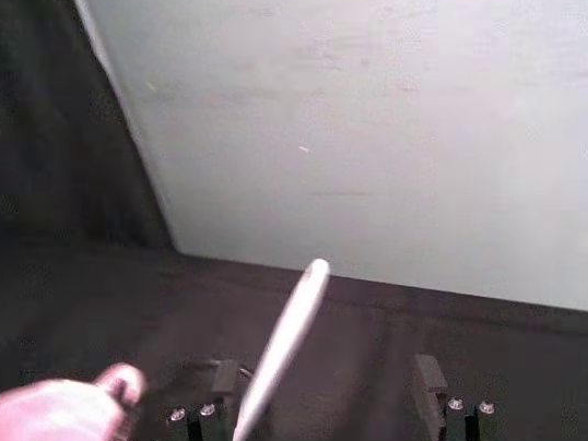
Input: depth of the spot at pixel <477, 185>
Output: Around 27.2 inches
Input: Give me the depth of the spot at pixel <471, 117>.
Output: Around 25.2 inches
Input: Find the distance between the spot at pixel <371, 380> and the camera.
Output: Around 14.5 inches
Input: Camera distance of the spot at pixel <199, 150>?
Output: Around 36.0 inches
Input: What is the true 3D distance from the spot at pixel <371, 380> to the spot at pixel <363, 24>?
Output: Around 20.2 inches
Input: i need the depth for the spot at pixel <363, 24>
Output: Around 25.2 inches
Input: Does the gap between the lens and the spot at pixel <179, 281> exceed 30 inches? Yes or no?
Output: No
